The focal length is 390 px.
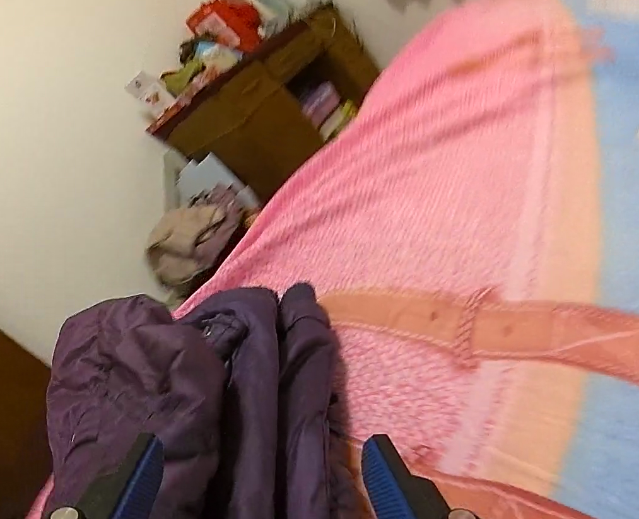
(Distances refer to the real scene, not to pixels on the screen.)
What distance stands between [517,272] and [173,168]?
1.82 metres

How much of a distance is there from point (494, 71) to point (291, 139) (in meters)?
1.23

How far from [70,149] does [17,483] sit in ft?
4.77

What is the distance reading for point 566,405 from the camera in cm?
12.9

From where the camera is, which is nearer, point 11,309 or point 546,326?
point 546,326

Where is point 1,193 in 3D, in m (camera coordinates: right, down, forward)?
(-1.286, -0.361, 1.219)

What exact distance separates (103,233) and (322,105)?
1.16 metres

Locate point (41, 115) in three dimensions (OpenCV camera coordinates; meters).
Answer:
(-1.175, -0.726, 1.333)

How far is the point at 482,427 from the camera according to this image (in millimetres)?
144

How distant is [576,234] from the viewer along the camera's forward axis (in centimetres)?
18.9

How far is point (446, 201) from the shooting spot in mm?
277

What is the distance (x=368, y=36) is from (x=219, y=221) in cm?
139.9

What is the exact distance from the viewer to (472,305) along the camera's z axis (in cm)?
19.5

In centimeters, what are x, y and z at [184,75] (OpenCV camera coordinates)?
(-56.4, -86.8, 156.3)

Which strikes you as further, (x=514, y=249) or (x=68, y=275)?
(x=68, y=275)

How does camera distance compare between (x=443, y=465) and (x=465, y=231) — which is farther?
(x=465, y=231)

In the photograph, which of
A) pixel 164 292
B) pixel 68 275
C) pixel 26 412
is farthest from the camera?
pixel 164 292

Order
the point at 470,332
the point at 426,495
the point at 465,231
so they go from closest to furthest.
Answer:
the point at 426,495
the point at 470,332
the point at 465,231

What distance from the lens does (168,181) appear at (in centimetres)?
174.7

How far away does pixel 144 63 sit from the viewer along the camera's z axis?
1.66 meters

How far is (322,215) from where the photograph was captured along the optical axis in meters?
0.37

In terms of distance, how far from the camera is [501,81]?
38.0 centimetres

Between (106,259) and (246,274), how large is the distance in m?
1.44
